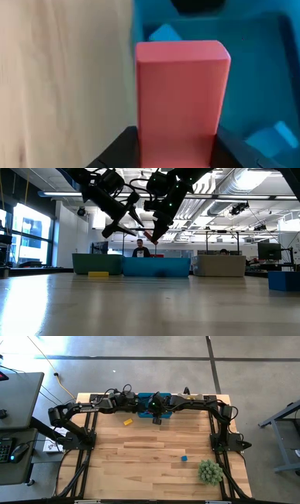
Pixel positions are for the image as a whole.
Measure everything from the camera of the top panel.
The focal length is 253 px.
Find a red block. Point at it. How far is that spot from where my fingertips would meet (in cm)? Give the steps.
Where the fingertips would meet: at (171, 136), depth ≈ 10.9 cm
Red block: at (181, 100), depth ≈ 8.1 cm
Ahead = object depth − fingertip depth = 8.1 − 10.9 = -2.8 cm
Right of the fingertips ≈ 0.0 cm
Down from the fingertips ≈ -1.6 cm
Distance = √(ahead² + right² + down²) = √((-2.8)² + 0.0² + (-1.6)²) = 3.2 cm
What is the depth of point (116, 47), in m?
0.24
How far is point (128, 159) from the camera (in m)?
0.07
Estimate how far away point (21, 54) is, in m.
0.22
